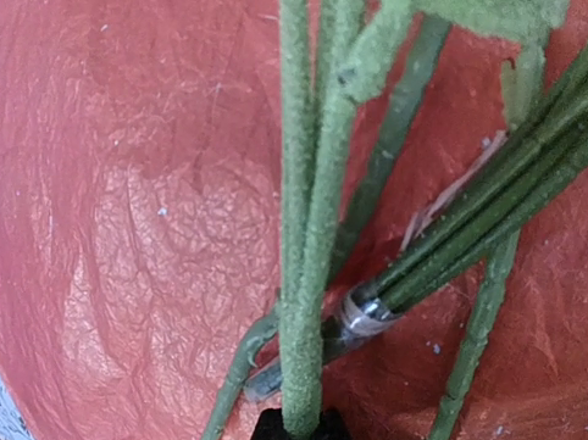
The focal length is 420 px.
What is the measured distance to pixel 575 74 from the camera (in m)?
0.048

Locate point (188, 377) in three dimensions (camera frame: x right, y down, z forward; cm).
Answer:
(-3.0, 4.5, 11.1)

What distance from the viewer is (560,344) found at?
6.3cm

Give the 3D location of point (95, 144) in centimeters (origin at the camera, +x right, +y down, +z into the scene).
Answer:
(-5.2, -2.0, 10.0)

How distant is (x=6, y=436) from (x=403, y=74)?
0.393 metres

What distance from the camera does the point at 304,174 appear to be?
0.208 feet

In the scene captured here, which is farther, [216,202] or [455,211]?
[216,202]

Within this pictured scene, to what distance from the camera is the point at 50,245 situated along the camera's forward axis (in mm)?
126

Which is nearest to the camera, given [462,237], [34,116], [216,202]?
[462,237]

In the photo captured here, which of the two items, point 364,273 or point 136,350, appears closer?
point 364,273

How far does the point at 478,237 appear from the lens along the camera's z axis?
0.197 feet

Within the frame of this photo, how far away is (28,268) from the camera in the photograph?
14.1 cm

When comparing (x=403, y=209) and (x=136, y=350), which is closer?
(x=403, y=209)

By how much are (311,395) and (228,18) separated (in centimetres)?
7.9

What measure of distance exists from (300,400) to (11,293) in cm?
15.7

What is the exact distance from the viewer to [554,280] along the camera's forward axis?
6.2cm

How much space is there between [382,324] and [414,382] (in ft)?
0.060

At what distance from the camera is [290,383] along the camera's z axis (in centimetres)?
7.5

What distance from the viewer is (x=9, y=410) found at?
234mm

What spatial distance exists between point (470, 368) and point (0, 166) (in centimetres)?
17.1

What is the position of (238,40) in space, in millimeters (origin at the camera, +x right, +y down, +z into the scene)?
(-12, -37, 80)

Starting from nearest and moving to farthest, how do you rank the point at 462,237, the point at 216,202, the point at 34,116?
the point at 462,237 < the point at 216,202 < the point at 34,116

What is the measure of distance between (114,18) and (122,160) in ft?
0.119
